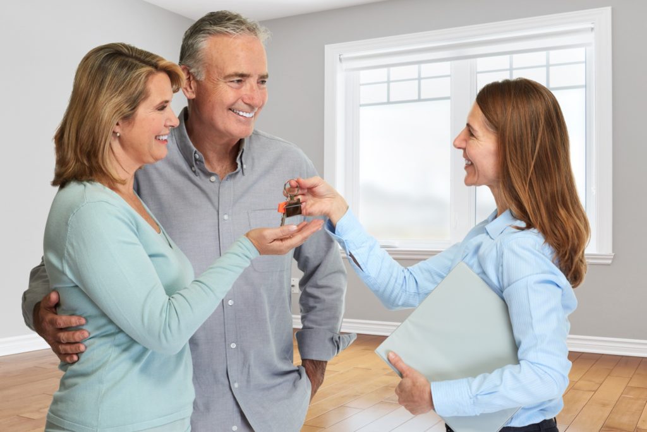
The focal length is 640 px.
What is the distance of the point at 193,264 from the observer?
57.8 inches

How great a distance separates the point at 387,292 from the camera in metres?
1.46

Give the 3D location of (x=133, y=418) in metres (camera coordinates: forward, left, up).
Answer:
(1.03, 0.31, -0.33)

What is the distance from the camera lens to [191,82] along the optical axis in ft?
5.22

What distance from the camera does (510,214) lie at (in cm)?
126

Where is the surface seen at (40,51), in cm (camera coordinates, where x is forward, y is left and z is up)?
(488, 216, 126)

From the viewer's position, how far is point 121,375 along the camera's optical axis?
1042 mm

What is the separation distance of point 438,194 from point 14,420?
3.74m

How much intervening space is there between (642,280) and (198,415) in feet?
14.0

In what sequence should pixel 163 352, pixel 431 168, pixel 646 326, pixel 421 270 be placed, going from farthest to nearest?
pixel 431 168
pixel 646 326
pixel 421 270
pixel 163 352

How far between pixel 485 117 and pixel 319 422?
224 cm

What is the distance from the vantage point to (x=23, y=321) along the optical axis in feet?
15.5

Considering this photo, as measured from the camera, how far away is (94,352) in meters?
1.05

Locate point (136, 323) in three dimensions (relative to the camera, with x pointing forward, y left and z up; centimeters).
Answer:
(100, 29, -17)

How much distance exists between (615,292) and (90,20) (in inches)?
185

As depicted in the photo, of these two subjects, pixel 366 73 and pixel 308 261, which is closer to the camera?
pixel 308 261

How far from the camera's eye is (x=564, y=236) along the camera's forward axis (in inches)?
46.1

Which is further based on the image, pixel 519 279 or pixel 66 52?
pixel 66 52

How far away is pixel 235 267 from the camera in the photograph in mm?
1122

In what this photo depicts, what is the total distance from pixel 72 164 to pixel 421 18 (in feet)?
16.2

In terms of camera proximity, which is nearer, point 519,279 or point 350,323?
point 519,279

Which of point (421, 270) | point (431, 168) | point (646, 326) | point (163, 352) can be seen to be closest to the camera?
point (163, 352)

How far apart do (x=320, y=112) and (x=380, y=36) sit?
88cm
